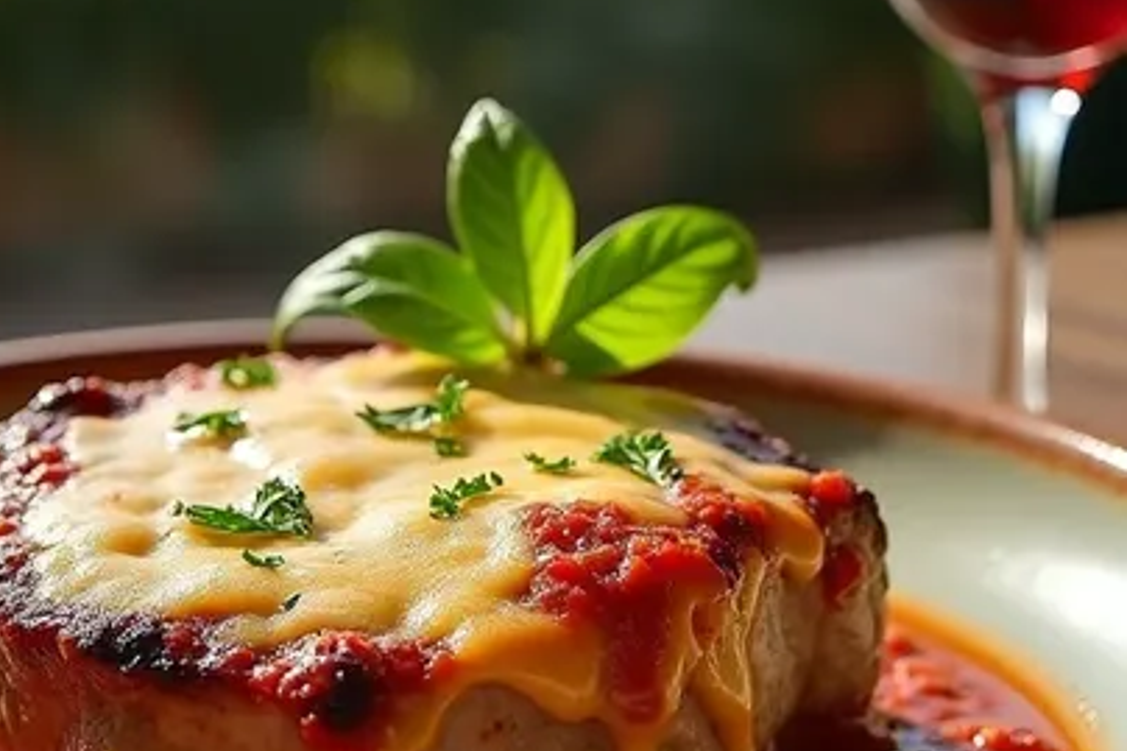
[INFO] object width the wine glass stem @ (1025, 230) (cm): 1
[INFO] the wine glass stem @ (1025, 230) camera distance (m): 0.66
